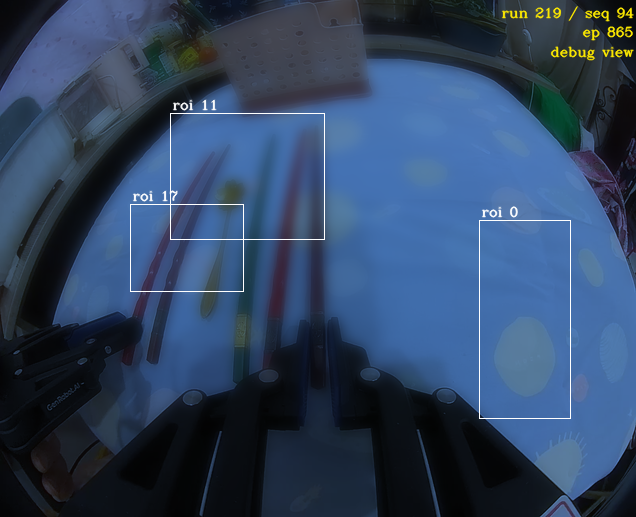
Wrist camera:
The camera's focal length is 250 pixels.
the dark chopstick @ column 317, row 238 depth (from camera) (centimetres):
15.8
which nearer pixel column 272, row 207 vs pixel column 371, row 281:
pixel column 371, row 281
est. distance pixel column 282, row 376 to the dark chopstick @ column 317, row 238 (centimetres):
10.2
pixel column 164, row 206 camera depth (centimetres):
21.8
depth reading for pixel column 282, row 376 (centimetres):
7.2
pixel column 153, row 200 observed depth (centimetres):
23.2
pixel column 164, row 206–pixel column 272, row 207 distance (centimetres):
13.5
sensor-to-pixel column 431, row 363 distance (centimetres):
10.8
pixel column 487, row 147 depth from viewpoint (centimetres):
17.8
